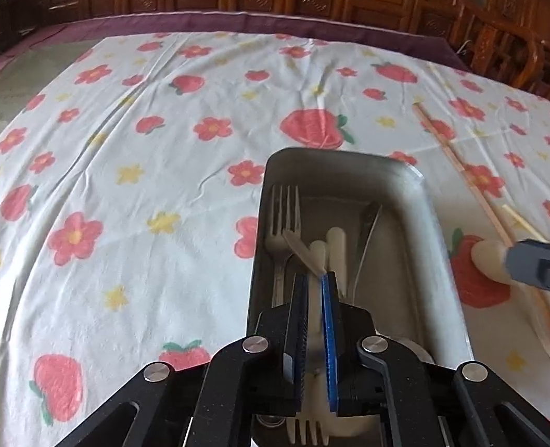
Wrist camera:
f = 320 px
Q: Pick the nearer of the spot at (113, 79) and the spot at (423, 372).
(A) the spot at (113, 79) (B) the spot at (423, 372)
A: B
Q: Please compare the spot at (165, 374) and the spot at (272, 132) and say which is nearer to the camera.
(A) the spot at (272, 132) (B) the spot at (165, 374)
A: B
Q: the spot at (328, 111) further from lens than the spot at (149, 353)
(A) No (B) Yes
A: B
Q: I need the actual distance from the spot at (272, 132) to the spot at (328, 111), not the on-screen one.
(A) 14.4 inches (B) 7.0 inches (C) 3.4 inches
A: C
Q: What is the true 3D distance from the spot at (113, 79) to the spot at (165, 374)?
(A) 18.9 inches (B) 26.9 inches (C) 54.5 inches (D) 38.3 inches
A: A
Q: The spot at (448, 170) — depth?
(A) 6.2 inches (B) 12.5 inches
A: B
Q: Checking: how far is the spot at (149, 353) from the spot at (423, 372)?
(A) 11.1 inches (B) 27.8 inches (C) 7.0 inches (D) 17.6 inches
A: C
